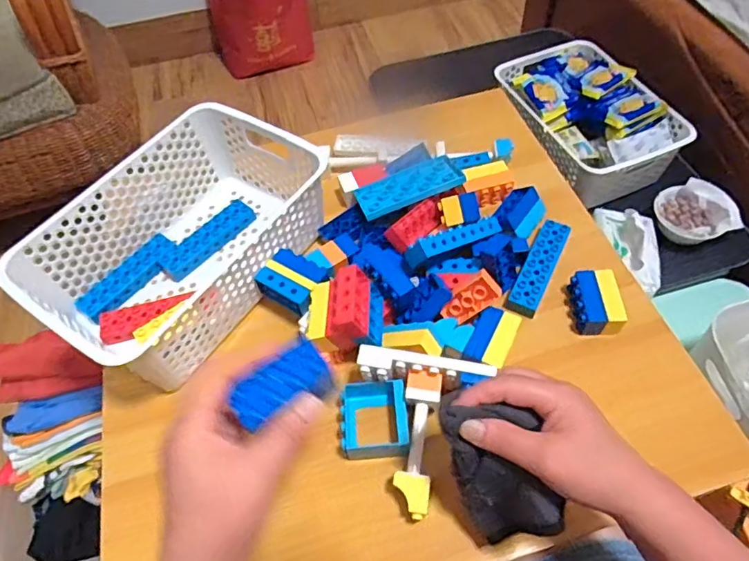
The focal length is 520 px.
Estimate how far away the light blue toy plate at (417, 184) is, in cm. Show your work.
Opposite edges: (359, 206), (456, 167)
Real size ~ 12.8 cm
Size in the image = sqrt((456 - 359)**2 + (206 - 167)**2) = 105 px
Distance = focal length * real size / size in the image = 520 * 12.8 / 105 = 63.4 cm
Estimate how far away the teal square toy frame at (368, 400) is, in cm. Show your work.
Opposite edges: (374, 382), (374, 458)
Real size ~ 7.3 cm
Size in the image = 458 - 382 = 76 px
Distance = focal length * real size / size in the image = 520 * 7.3 / 76 = 49.9 cm
